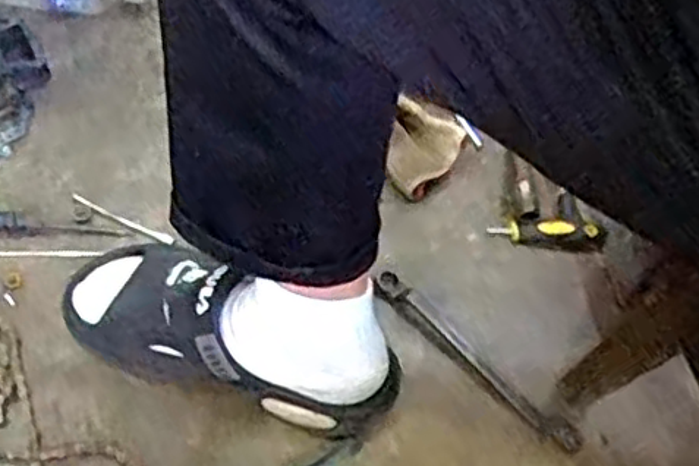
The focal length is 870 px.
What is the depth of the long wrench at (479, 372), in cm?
72.3
